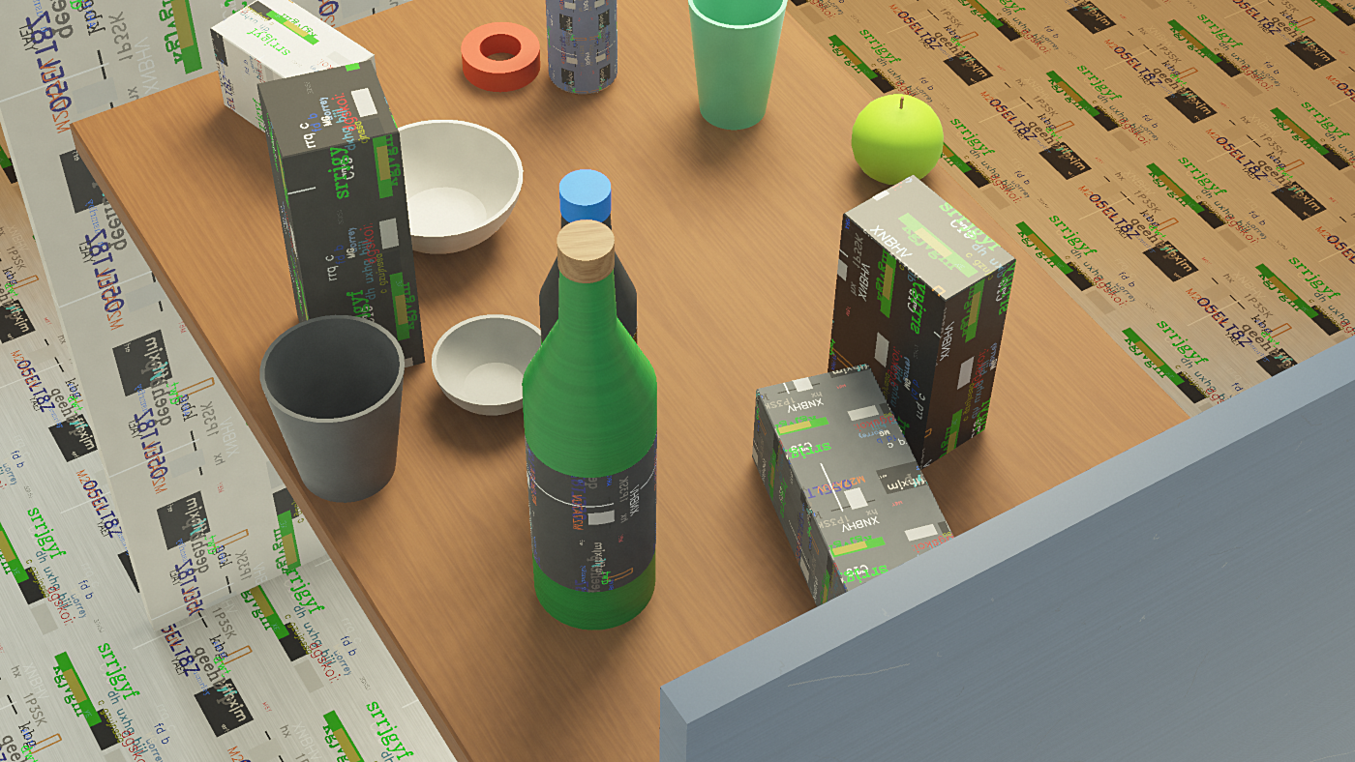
The camera's distance to the bowl near x=457, y=184 comes out to 1.58 metres.
When pixel x=1043, y=261 and pixel x=830, y=580 are compared by distance to the camera, the closer is pixel x=830, y=580.
The camera depth at the box near x=921, y=312 is 1.32 metres.
Seen from the camera, pixel x=691, y=538 lies at a depth of 1.38 metres.
Pixel x=832, y=431 is at a depth of 1.35 metres.
From the viewpoint of this photo, the cup near x=333, y=387 is 1.41 metres away.
Judging by eye, pixel x=340, y=309 is 1.41 metres from the camera.
Pixel x=909, y=468 appears at a camera distance of 1.33 metres.
